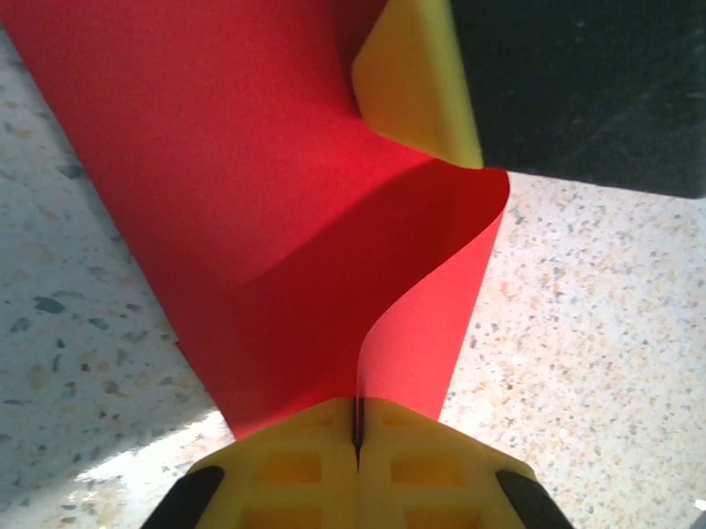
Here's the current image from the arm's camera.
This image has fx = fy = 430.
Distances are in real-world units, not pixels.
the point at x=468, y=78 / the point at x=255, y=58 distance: 49 millimetres
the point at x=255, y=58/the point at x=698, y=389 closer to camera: the point at x=255, y=58
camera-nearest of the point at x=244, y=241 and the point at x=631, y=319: the point at x=244, y=241
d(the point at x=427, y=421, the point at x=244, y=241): 55 millimetres
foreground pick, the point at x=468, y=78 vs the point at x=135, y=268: the point at x=468, y=78
